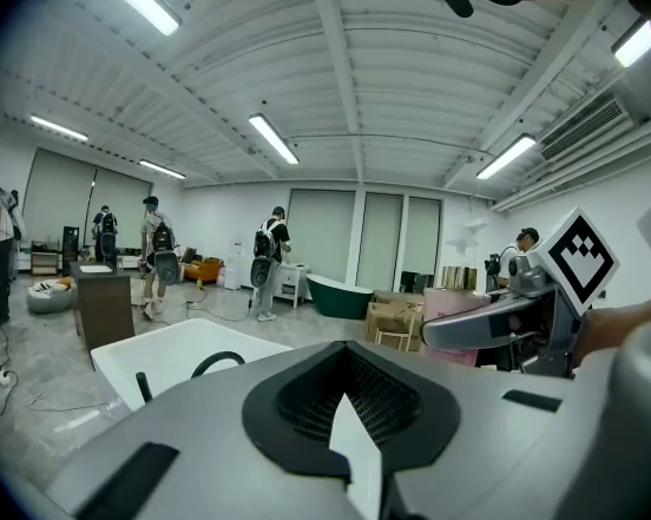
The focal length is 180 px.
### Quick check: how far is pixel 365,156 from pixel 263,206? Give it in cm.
Estimated: 259.9 cm.

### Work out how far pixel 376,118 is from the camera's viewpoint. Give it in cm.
About 186.6 cm from the camera.

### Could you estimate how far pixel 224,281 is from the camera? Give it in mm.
It's 4058 mm away.

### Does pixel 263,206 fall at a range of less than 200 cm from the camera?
No.

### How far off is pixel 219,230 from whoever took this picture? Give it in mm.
Approximately 4405 mm.

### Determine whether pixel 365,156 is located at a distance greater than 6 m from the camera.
No.

